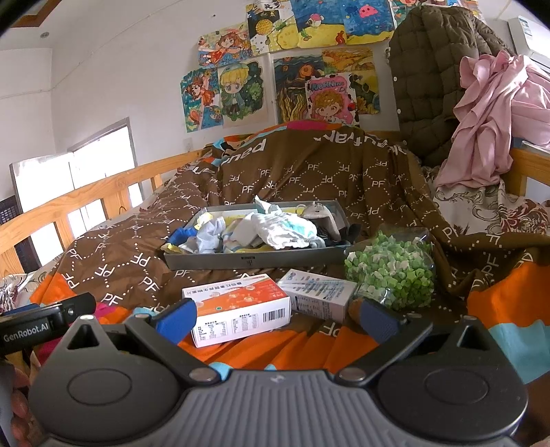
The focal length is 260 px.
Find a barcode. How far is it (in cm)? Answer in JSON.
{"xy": [274, 315], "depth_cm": 31.7}
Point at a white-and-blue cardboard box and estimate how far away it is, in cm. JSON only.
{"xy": [317, 292], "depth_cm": 34.4}
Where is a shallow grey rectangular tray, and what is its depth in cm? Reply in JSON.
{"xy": [254, 259], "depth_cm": 43.9}
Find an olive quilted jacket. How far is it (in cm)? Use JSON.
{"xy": [422, 69], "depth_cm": 64.8}
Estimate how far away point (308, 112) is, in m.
1.191
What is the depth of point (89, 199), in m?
0.582
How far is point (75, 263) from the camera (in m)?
0.372
